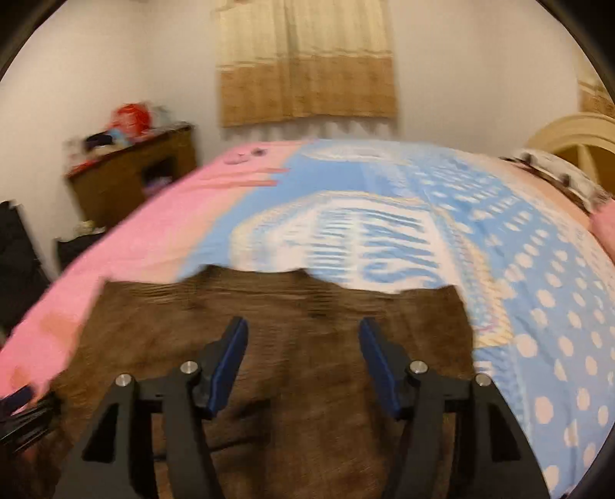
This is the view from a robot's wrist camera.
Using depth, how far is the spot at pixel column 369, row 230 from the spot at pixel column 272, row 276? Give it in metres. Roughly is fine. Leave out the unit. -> 0.15
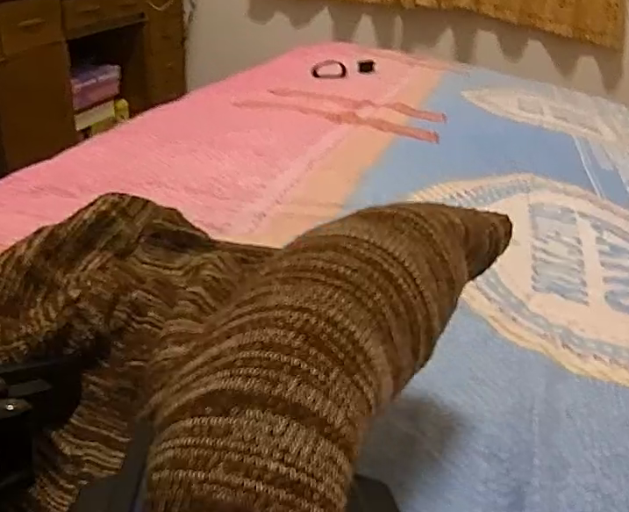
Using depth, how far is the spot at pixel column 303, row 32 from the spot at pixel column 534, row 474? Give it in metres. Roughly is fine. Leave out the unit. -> 2.17
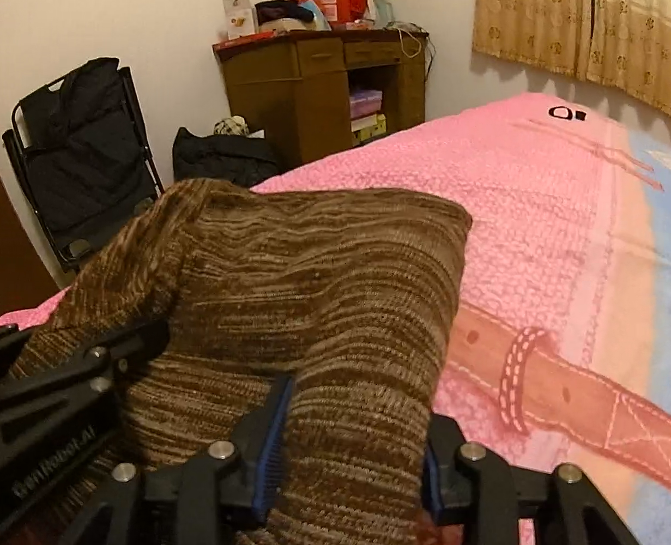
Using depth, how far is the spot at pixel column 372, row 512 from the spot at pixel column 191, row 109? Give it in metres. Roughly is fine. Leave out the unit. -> 1.78
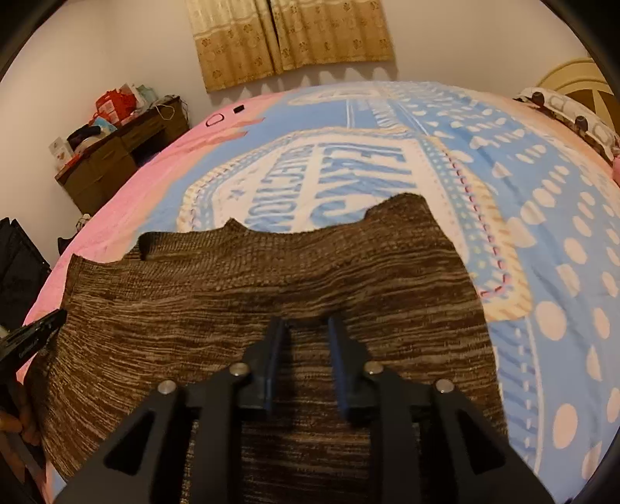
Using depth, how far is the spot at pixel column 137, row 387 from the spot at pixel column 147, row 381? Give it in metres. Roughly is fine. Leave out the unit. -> 0.01
